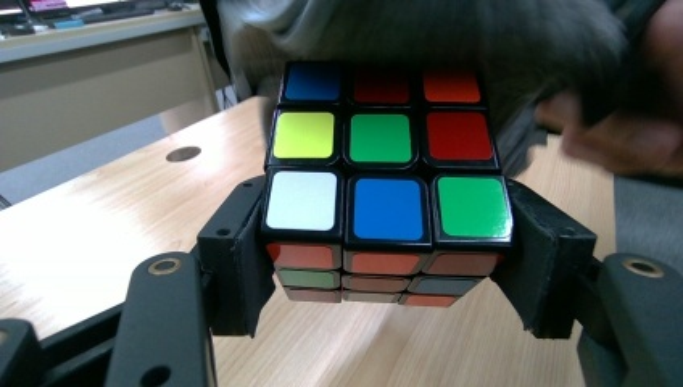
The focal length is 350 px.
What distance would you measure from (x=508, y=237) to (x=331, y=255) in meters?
0.041

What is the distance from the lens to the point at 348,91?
0.098 m

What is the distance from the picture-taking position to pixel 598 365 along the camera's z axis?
0.061m

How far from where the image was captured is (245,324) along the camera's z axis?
80mm

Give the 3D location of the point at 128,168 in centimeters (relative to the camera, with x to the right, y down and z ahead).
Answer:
(-29.3, -3.4, 47.9)

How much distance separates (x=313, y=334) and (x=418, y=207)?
18.8 centimetres

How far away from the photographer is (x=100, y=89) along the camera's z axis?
144.9 cm

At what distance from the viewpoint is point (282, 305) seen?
265 mm

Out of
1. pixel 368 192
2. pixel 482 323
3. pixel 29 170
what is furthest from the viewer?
pixel 29 170

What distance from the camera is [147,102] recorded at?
5.325ft

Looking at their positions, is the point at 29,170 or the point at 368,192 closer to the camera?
the point at 368,192

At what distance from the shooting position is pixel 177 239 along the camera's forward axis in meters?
0.341

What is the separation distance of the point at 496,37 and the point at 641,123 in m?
0.090

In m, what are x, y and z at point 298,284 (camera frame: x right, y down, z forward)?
(-0.013, 0.028, 0.106)

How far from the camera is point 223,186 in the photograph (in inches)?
16.52

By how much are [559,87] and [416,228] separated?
0.087 metres

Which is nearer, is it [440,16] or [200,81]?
[440,16]
